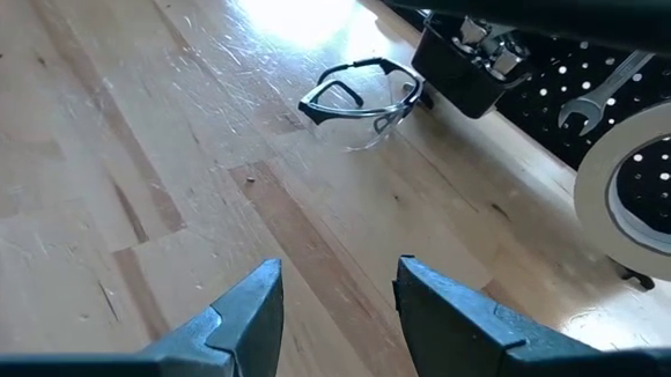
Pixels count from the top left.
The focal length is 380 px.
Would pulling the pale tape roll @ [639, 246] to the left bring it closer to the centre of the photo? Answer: yes
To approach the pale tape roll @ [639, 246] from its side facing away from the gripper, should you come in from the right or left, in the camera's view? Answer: right
